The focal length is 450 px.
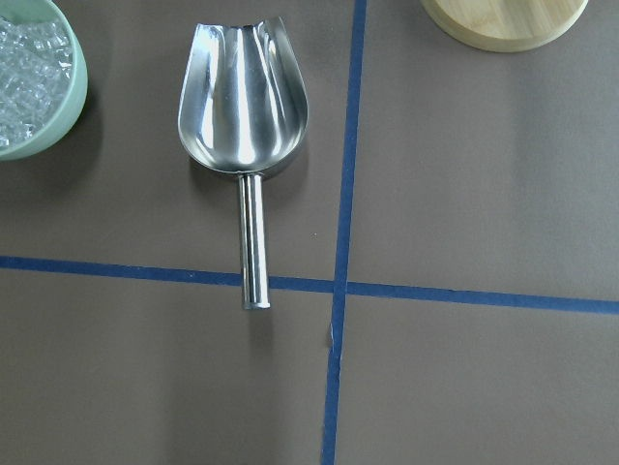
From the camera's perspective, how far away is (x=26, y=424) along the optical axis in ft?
1.13

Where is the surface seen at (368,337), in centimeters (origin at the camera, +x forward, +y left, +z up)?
(34.9, -4.5, -8.3)

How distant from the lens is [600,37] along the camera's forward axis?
0.37 meters

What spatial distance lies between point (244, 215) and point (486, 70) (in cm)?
23.5

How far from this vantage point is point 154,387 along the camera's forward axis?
0.35 meters

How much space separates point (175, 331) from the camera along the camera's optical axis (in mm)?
352

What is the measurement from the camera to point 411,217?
0.36 m

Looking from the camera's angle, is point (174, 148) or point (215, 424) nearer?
point (215, 424)

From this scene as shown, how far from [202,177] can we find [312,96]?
0.11 meters

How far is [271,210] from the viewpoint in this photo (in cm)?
36.1

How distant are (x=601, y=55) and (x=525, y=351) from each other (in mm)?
251

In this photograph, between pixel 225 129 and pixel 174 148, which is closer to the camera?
pixel 225 129

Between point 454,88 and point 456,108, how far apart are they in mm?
18

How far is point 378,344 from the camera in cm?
34.8

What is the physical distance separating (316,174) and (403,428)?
20.8cm

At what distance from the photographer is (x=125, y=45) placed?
379mm

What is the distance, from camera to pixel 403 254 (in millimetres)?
355

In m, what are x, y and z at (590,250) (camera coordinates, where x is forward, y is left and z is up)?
(0.353, -0.221, -0.015)

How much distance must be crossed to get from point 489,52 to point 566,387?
27.4cm

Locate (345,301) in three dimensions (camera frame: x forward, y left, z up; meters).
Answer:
(0.352, -0.028, -0.056)

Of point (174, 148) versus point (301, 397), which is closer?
point (301, 397)
